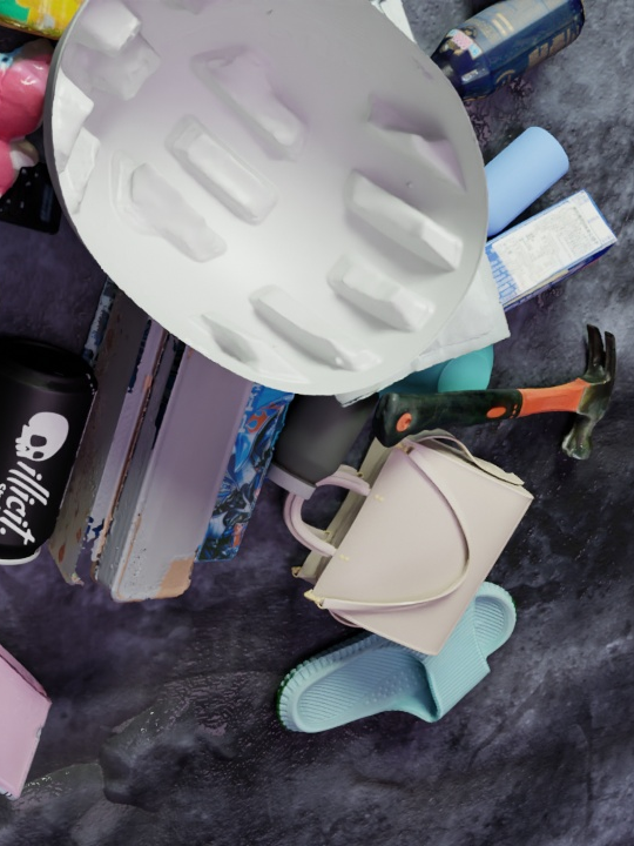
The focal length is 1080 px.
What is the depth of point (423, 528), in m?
0.907
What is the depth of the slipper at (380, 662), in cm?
106.4
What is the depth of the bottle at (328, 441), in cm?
88.4
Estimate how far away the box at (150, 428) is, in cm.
77.0
